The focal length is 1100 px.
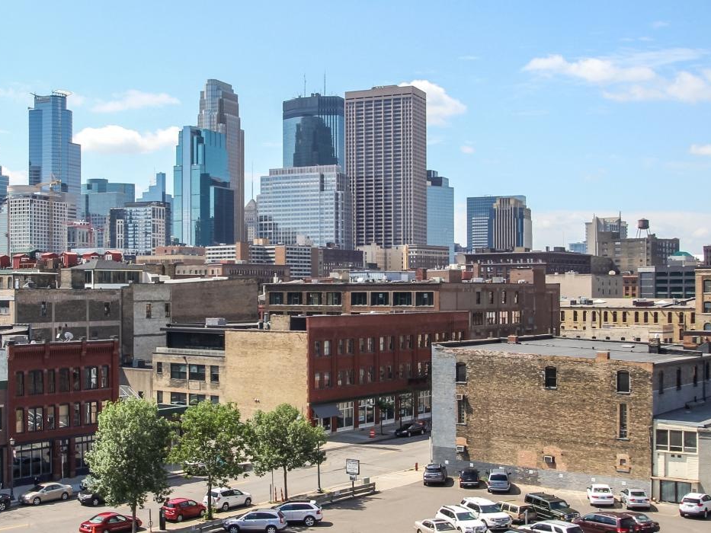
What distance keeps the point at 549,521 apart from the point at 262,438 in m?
18.0

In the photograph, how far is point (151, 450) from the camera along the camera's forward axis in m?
58.6

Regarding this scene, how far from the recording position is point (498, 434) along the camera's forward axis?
247ft

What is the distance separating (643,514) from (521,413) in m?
11.8

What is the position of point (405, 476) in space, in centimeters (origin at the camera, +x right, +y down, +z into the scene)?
(343, 1474, 7784)

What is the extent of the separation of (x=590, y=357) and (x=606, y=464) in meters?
8.21

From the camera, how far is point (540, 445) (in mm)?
73391

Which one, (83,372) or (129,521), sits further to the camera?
(83,372)

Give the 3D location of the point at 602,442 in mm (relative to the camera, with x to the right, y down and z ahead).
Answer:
(15397, 11019, 70609)

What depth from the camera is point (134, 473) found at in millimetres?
57759

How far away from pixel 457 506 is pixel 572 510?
23.4 ft

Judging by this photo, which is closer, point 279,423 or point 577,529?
point 577,529

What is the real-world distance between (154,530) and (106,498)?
4127mm

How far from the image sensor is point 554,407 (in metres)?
72.9

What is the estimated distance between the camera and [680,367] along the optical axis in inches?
2916

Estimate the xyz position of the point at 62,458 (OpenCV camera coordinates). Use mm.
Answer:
(-20561, 13514, 75747)

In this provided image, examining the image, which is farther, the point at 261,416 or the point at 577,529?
the point at 261,416

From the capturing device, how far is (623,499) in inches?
2643

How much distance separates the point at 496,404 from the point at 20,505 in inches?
1258

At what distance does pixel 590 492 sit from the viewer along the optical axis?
67475mm

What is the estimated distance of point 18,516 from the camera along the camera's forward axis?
2505 inches
